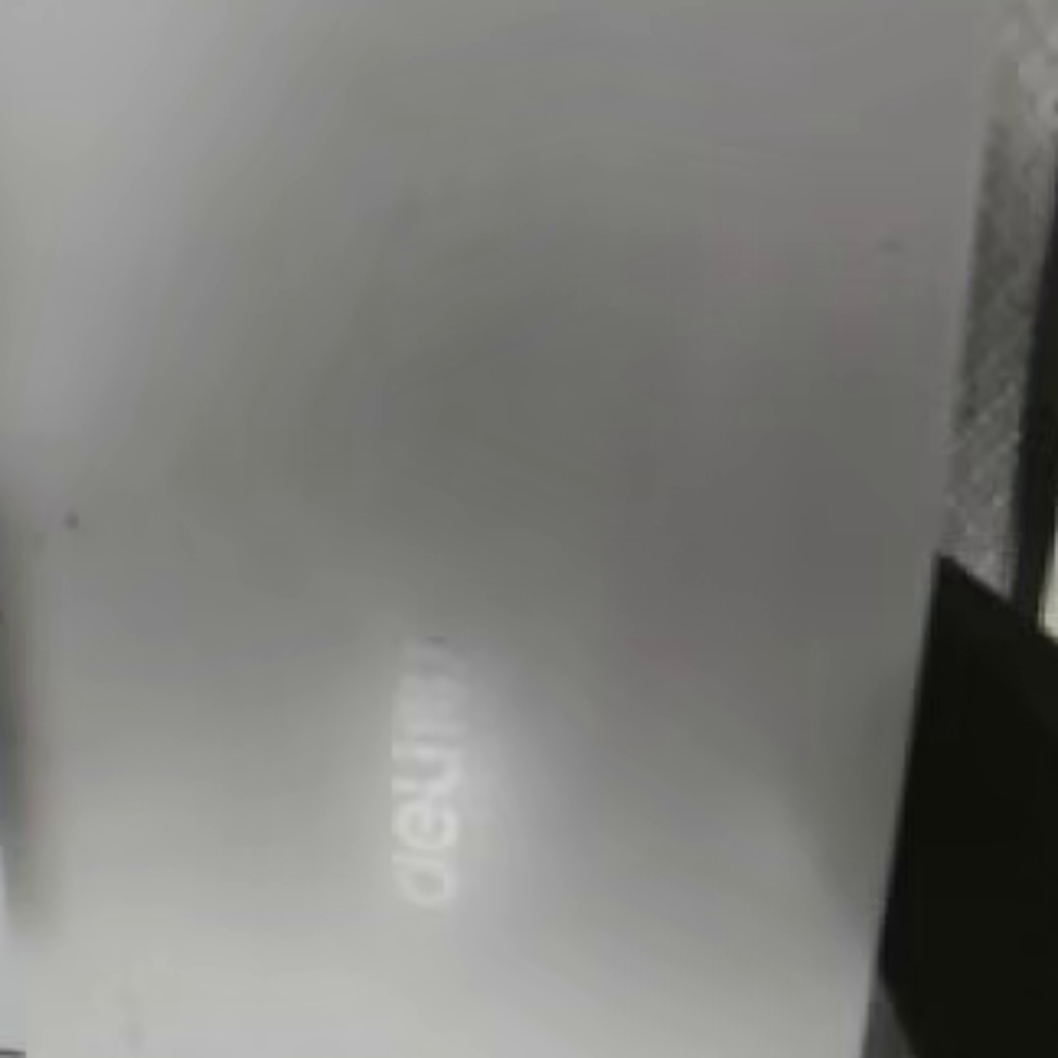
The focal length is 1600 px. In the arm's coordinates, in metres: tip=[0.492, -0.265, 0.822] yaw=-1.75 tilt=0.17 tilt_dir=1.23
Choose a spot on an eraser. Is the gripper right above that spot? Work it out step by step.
Eraser: pixel (462, 406)
Going straight down, the gripper lands at: (383, 652)
Offset right in the image ≈ 0.006 m
Offset up in the image ≈ 0.029 m
Image right, in the arm's axes = (cos(yaw), sin(yaw)) = (cos(-1.75), sin(-1.75)) = (-0.178, -0.984)
Image up, in the arm's axes = (-sin(yaw), cos(yaw)) = (0.984, -0.178)
Move = offset right × image right + offset up × image up = 0.006 × (-0.178, -0.984) + 0.029 × (0.984, -0.178) = (0.027, -0.011) m
Target = tip + move = (0.492, -0.265) + (0.027, -0.011) = (0.519, -0.276) m
Distance to move = √(0.027² + (-0.011)²) = 0.029 m
Lined up (within 0.02 m)? 0.029 ≥ 0.02, so no
